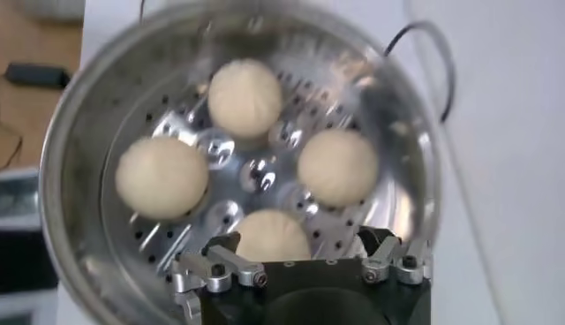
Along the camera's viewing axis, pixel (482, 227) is 46 cm out.
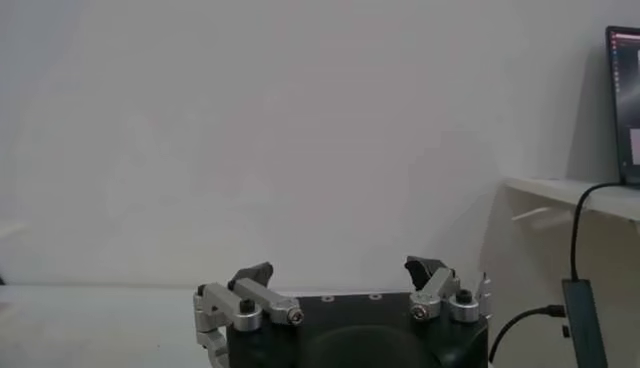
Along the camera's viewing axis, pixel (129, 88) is 50 cm out.
